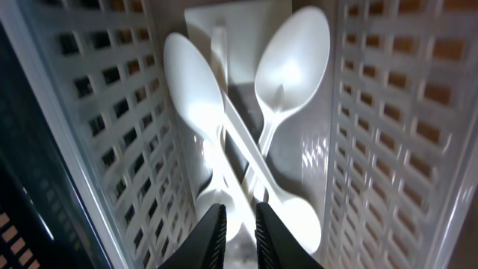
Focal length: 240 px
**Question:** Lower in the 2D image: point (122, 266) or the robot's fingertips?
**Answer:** Point (122, 266)

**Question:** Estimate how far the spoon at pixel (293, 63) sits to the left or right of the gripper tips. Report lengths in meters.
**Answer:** 0.032 m to the right

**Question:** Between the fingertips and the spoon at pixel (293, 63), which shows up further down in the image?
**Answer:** The fingertips

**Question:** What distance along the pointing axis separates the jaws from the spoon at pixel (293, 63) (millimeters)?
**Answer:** About 73 mm

